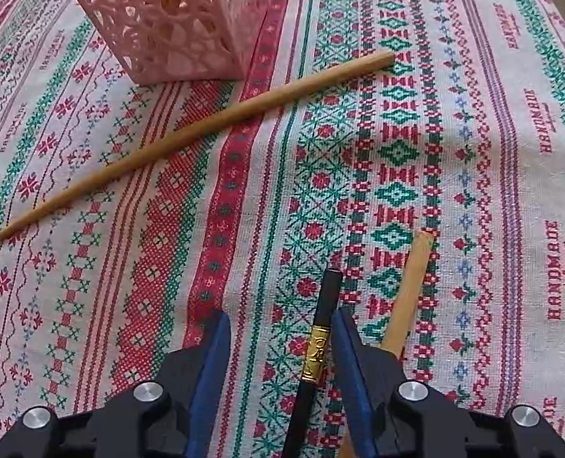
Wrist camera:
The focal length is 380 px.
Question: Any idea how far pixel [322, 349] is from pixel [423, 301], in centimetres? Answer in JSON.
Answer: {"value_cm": 3.9}

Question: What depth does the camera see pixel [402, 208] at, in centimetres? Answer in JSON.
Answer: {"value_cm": 13.7}

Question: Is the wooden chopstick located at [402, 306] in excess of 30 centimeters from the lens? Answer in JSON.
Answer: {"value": false}

